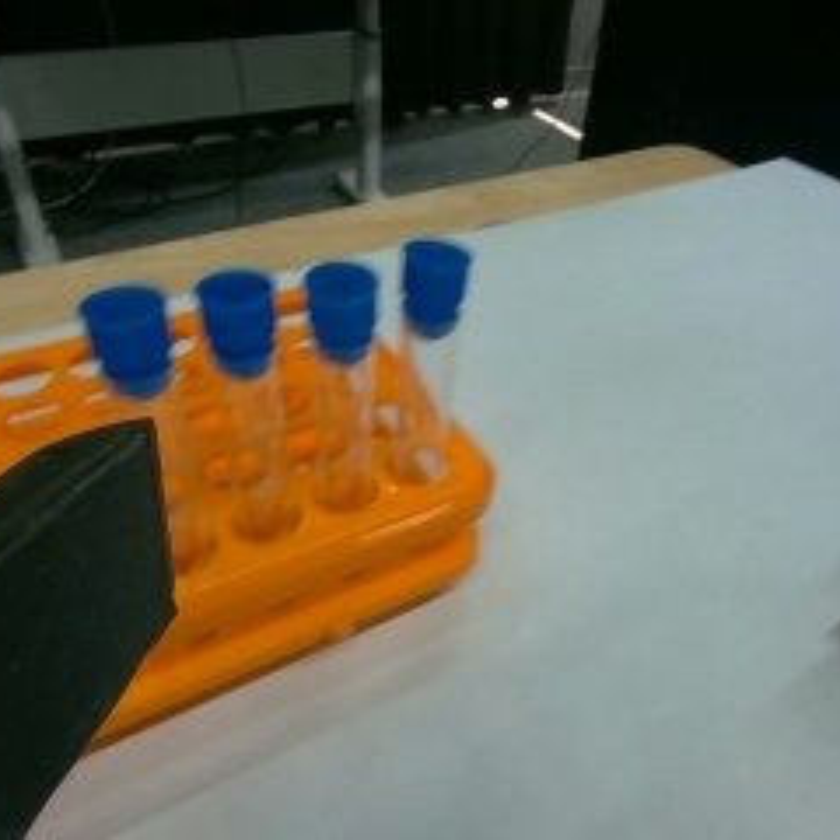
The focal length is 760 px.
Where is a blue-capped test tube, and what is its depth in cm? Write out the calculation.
Location: (236, 292)
Opposite edges: (221, 409), (280, 400)
Size in pixels = sqrt((280 - 221)^2 + (409 - 400)^2) = 60 px
True size: about 1.3 cm
Depth = focal length * true size / size in pixels = 760 * 1.3 / 60 = 16.5 cm
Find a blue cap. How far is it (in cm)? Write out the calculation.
Location: (337, 281)
Opposite edges: (341, 264), (341, 362)
Size in pixels = 362 - 264 = 98 px
True size: about 2.1 cm
Depth = focal length * true size / size in pixels = 760 * 2.1 / 98 = 16.3 cm
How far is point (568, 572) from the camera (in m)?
0.254
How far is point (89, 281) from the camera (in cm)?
40.3
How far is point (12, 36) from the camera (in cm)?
153.8
